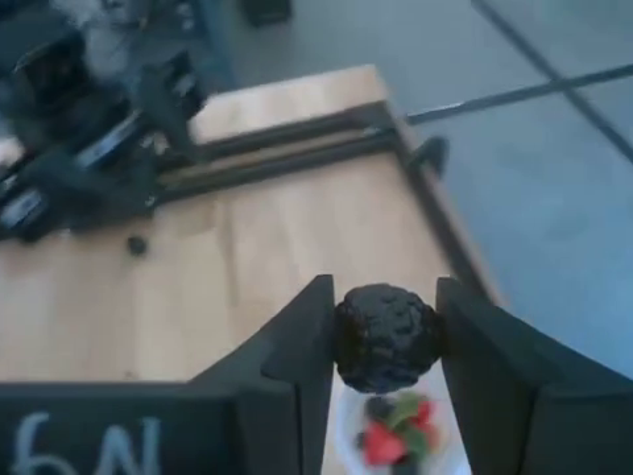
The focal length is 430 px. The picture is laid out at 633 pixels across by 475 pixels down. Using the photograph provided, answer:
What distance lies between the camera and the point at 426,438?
0.342 metres

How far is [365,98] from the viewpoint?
605 millimetres

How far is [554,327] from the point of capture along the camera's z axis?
1248mm

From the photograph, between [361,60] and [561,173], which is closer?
[561,173]

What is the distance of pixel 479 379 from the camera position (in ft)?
0.249

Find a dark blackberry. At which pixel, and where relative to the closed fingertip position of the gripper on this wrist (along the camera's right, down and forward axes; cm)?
(383,335), offset (-0.3, 0.3, -1.8)

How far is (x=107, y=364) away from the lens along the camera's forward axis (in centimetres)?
42.9

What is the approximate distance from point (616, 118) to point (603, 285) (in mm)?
840

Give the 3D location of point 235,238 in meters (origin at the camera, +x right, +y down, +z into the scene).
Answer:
(-0.092, 0.001, 0.501)

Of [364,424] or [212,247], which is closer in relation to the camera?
[364,424]

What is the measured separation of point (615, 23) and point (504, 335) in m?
2.724

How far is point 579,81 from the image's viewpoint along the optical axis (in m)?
1.868

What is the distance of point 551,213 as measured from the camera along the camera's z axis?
1.482 meters

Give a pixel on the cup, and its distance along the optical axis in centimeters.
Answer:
(398, 433), 34.6 centimeters

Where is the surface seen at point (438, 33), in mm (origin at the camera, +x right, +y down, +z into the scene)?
(628, -1046, 2157)

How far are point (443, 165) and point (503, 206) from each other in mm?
1130

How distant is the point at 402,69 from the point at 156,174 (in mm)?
1752

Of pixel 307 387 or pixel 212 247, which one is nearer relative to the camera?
pixel 307 387

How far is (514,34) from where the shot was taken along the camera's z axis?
2106 millimetres
